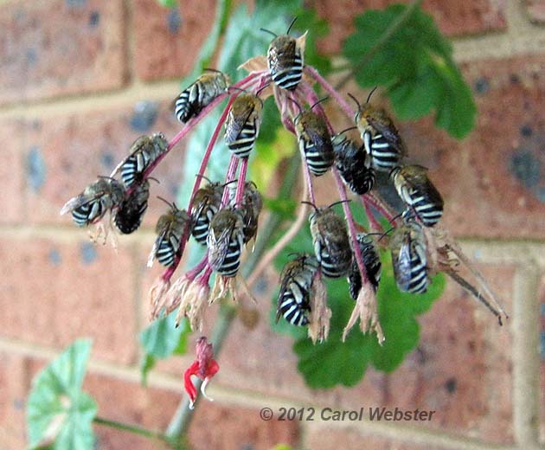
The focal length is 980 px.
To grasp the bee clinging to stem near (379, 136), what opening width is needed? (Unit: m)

0.006 m

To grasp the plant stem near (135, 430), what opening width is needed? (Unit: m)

0.002 m

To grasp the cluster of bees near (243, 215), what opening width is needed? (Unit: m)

0.061 m

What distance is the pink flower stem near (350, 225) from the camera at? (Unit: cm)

16.3 cm

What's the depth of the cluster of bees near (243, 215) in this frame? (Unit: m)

0.161 m

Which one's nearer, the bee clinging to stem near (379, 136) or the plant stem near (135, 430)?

the bee clinging to stem

